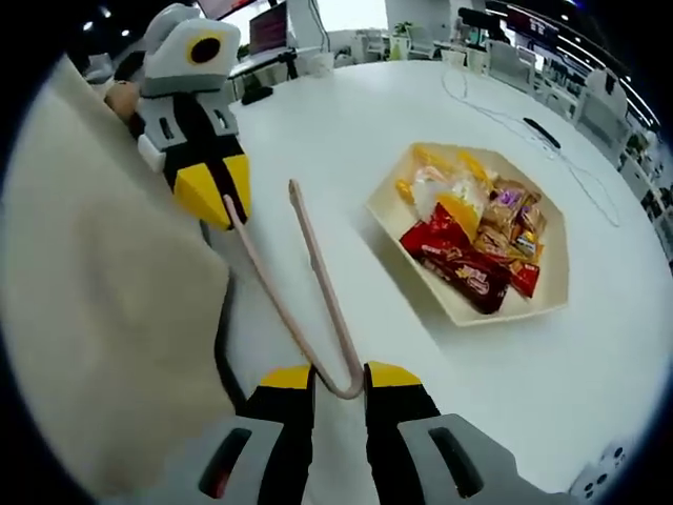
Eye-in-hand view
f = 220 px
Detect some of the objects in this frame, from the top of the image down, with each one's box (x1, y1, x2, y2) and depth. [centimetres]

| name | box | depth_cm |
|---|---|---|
| red snack packet | [401, 205, 511, 315] | 16.1 |
| red snack packet | [510, 261, 541, 298] | 13.9 |

